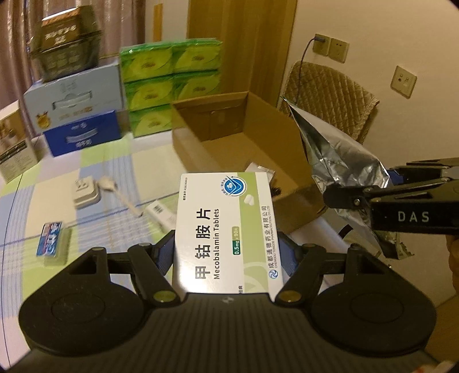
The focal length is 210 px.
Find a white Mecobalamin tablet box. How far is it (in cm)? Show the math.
Pixel: (227, 246)
Endpoints: (175, 233), (277, 236)
Size in the image = sqrt((277 - 175)^2 + (236 - 233)^2) = 102 px
Real size ≈ 6.7 cm
Distance = focal length * real size / size in the image = 210 * 6.7 / 102 = 13.8 cm
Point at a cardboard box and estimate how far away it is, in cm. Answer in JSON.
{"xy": [66, 100], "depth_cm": 38.9}
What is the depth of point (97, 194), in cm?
38.0
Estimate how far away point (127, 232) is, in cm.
34.6
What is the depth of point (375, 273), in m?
0.068
